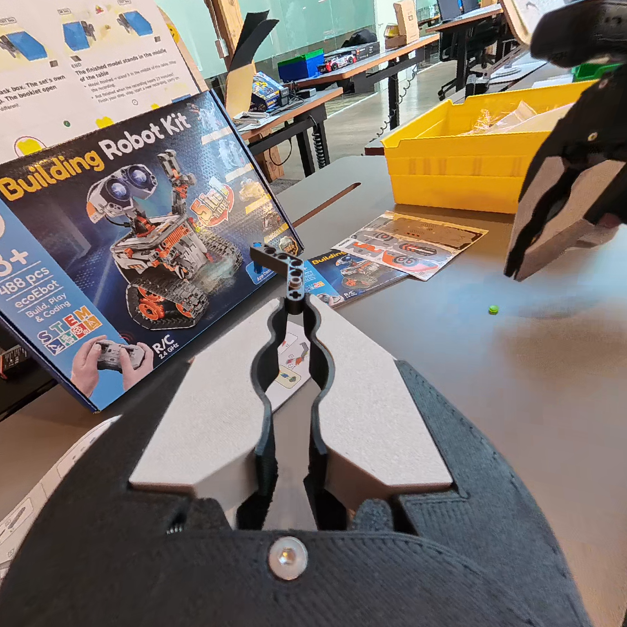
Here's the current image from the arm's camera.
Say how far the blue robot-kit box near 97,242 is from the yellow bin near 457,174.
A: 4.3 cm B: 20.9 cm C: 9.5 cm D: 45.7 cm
D

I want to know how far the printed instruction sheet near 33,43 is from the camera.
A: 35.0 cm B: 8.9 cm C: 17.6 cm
A

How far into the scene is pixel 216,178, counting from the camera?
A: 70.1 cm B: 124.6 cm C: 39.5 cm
C

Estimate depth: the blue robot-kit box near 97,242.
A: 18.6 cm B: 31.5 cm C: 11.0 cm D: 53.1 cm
B

